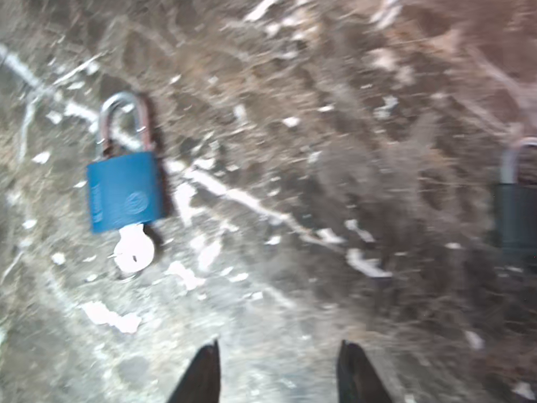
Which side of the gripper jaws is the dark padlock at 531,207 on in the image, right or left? right
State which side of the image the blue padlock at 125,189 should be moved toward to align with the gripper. right
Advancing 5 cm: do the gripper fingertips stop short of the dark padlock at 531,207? yes
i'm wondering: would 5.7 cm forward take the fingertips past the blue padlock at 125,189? no
